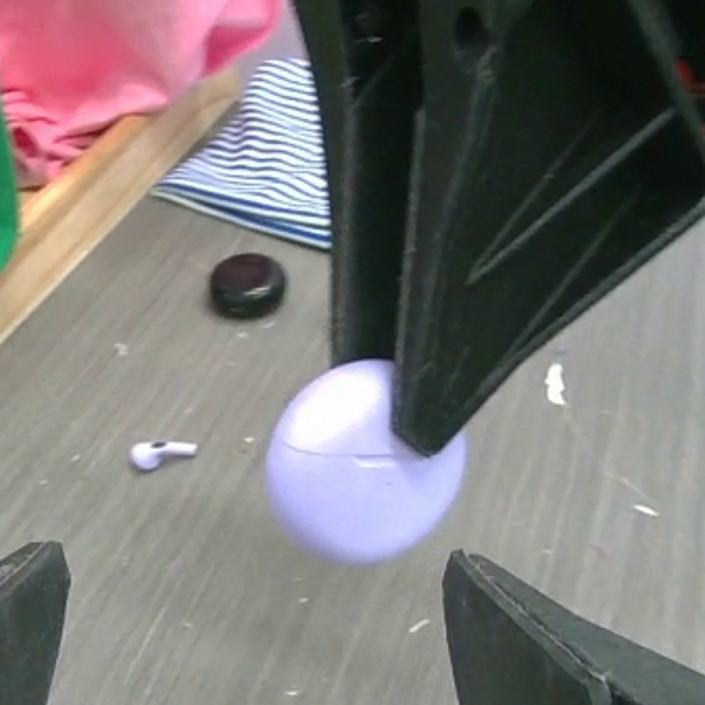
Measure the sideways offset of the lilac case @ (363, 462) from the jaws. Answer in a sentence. For the fingers to line up with the lilac case @ (363, 462), the hand should shift 2.4 centimeters to the right.
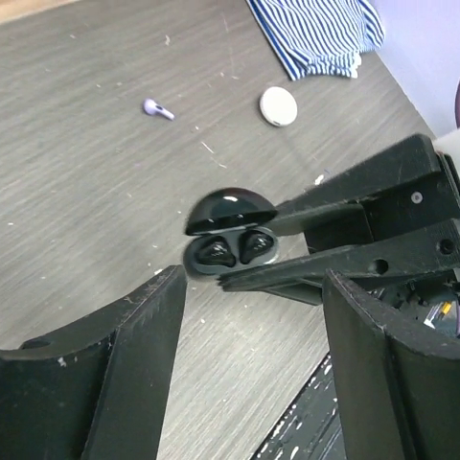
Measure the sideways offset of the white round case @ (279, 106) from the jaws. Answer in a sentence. For the fingers to line up with the white round case @ (279, 106), the hand should shift 2.8 centimeters to the right.
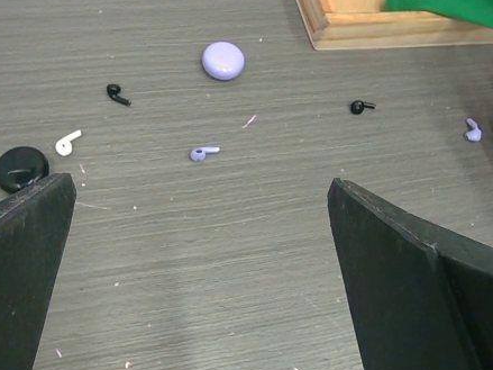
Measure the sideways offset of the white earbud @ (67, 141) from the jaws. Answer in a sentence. For the fingers to line up with the white earbud @ (67, 141), the hand should shift 13.8 centimeters to the left.
